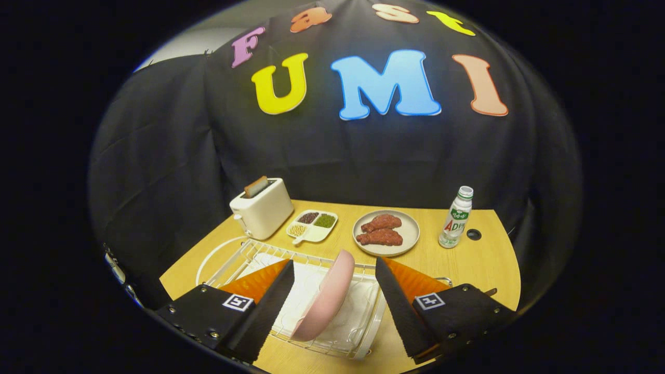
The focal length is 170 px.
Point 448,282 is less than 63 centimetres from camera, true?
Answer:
Yes
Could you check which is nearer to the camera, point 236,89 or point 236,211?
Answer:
Point 236,211
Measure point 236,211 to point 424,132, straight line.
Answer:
68.9 centimetres
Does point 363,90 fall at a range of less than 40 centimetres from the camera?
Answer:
No
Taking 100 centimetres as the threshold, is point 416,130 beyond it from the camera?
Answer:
No
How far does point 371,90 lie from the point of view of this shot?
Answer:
47.2 centimetres
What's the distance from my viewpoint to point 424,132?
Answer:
47.8 centimetres
